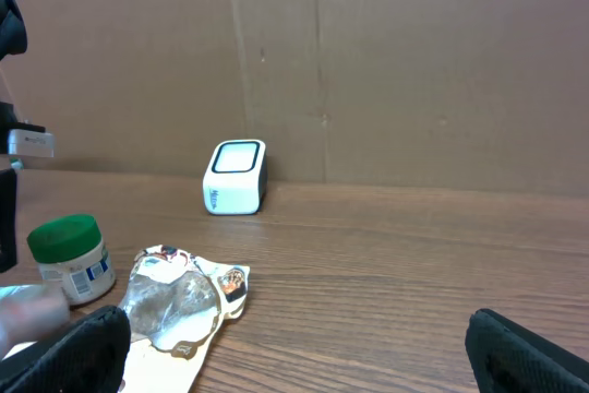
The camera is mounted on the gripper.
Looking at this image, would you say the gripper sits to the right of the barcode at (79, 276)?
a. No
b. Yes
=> b
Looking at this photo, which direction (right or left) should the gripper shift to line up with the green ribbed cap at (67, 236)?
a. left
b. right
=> a
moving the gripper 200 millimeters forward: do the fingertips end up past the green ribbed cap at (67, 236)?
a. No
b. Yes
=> a
